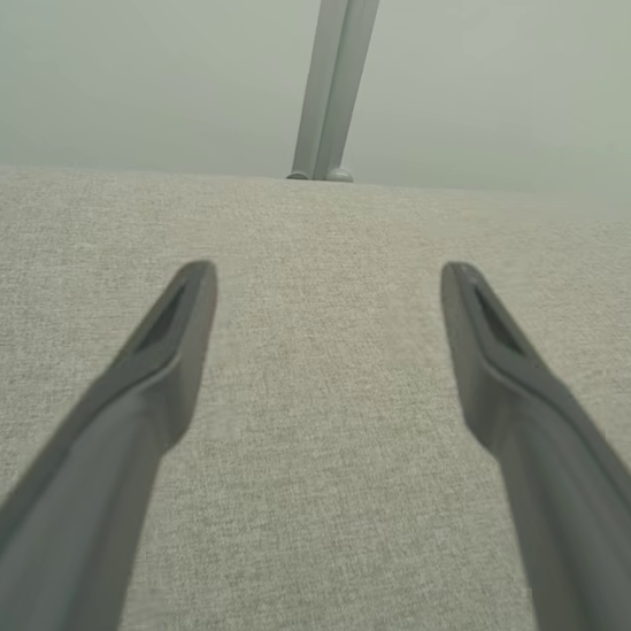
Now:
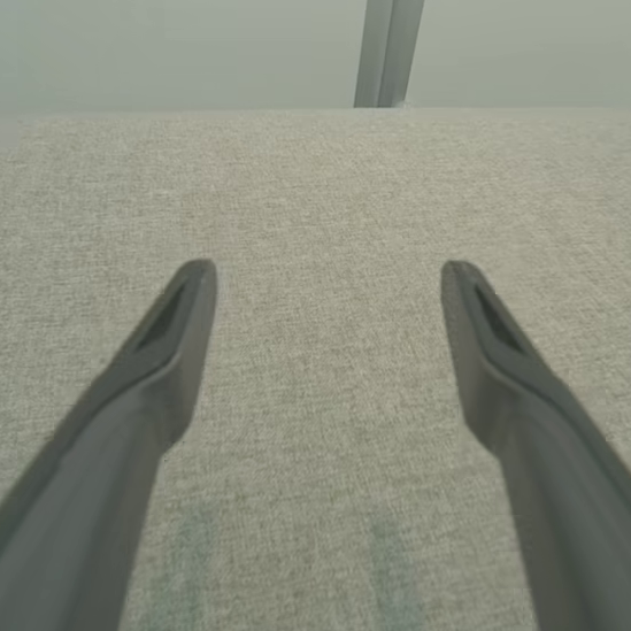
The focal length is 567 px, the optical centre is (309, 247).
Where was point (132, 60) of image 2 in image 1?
[86, 114]
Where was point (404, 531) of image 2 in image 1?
[228, 523]
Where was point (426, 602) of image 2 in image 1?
[235, 575]
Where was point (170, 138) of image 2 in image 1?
[101, 198]
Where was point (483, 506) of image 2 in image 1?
[294, 509]
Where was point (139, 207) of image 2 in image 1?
[63, 257]
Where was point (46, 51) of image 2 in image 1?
[6, 100]
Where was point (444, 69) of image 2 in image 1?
[373, 145]
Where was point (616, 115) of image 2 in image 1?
[493, 204]
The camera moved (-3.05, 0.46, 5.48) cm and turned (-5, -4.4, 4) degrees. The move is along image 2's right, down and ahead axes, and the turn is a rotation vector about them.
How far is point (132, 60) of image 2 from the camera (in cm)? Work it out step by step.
Match in image 1: (86, 114)
Lens distortion: small
Without the rotation = (86, 114) rotated by (5, 4.4, -4) degrees = (120, 80)
Shift in y = 80 - 60 = 20 px
Pixels from centre = 80 - 247 = -167 px
Depth = (focal length * move down - pixels from centre * move ahead) / shift = (567 * 0.46 - (-167) * 5.48) / 20 = (260.82 - (-915.16)) / 20 = 1175.98 / 20 = 58.8 cm
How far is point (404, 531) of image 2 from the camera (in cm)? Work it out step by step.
Match in image 1: (228, 523)
Lens distortion: small
Without the rotation = (228, 523) rotated by (5, 4.4, -4) degrees = (291, 466)
Shift in x = 291 - 404 = -113 px
Pixels from centre = 291 - 309 = -18 px
Depth = (focal length * move right - pixels from centre * move ahead) / shift = (567 * (-3.05) - (-18) * 5.48) / (-113) = (-1729.35 - (-98.64)) / (-113) = -1630.71 / (-113) = 14.4 cm
